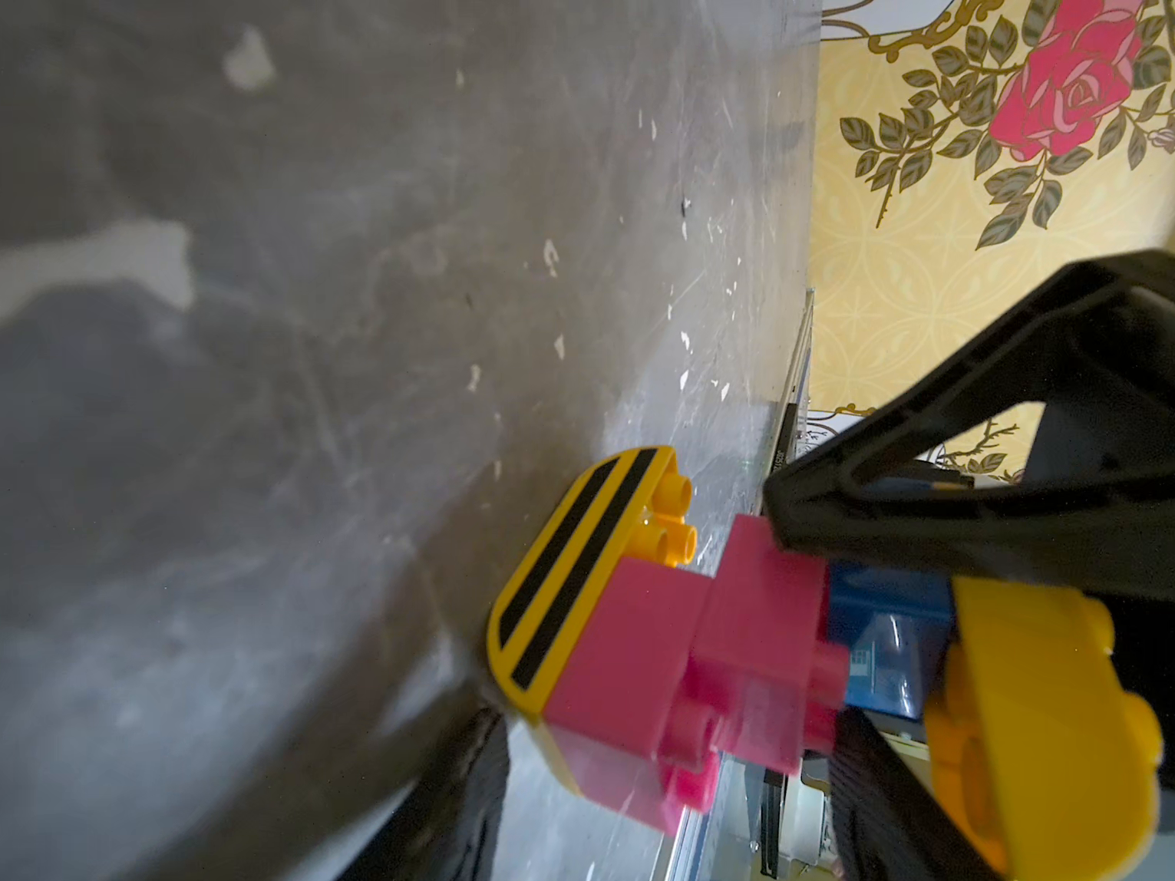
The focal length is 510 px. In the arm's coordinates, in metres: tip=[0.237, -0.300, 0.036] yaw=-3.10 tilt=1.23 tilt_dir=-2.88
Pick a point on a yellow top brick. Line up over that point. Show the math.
Yellow top brick: at (1047, 718)
Going straight down, the gripper lands at: (656, 737)
Gap right in the picture ≈ 0.005 m
Gap up in the picture ≈ 0.017 m
Picture right, in the arm's axes = (cos(yaw), sin(yaw)) = (cos(-3.10), sin(-3.10)) = (-0.999, -0.042)
Picture up, in the arm's axes = (-sin(yaw), cos(yaw)) = (0.042, -0.999)
Move = gap right * picture right + gap up * picture up = 0.005 * (-0.999, -0.042) + 0.017 * (0.042, -0.999) = (-0.004, -0.017) m
Target = tip + move = (0.237, -0.300) + (-0.004, -0.017) = (0.233, -0.317) m
Length of the move = sqrt((-0.004)^2 + (-0.017)^2) = 0.017 m
Already lined up (within 0.02 m)? 0.017 < 0.02, so yes
